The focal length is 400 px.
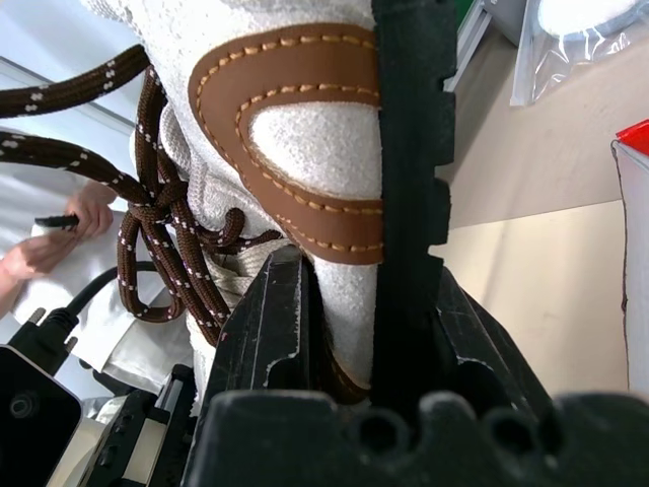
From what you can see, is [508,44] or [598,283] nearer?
[598,283]

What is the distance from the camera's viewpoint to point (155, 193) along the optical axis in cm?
10.7

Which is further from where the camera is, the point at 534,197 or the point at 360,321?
the point at 534,197

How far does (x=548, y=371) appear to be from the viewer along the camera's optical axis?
0.24 m

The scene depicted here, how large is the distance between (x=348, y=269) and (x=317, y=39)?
0.109 feet

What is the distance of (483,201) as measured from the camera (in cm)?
35.0

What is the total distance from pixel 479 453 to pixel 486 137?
38.3 centimetres

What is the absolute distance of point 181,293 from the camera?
4.58 inches

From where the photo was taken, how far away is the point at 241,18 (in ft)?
0.18

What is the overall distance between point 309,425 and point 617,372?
0.22m

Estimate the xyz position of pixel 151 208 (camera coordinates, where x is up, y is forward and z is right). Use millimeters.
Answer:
(9, 108, -46)

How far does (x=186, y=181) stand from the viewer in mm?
105

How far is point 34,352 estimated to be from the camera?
0.471 feet

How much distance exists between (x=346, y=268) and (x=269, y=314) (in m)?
0.01

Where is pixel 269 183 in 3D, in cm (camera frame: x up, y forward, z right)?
(0.9, 6.2, -0.8)

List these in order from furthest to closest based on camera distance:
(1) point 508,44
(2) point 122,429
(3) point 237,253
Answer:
(1) point 508,44 → (2) point 122,429 → (3) point 237,253

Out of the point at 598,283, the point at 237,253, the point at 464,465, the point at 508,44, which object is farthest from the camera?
the point at 508,44

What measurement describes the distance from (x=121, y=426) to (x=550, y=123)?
0.35 m

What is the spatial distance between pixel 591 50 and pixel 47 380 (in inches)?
15.34

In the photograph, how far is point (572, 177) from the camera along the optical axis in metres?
0.28

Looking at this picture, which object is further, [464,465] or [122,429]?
[122,429]

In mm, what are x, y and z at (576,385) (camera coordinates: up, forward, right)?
(-79, 221, 141)

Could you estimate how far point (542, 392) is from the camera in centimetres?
6.3
